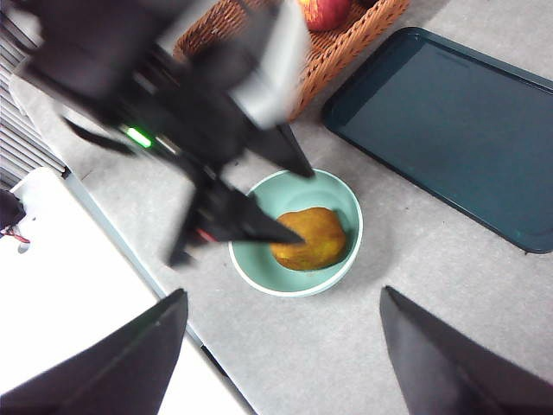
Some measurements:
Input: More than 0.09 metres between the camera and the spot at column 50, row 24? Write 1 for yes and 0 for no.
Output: 1
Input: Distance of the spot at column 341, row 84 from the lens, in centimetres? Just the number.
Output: 46.2
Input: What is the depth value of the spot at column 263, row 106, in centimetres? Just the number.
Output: 19.5
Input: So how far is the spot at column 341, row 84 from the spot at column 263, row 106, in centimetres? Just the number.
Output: 29.4
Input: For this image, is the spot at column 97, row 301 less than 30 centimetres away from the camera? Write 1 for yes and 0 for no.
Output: 0
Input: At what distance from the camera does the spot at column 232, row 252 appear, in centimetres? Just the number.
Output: 34.5
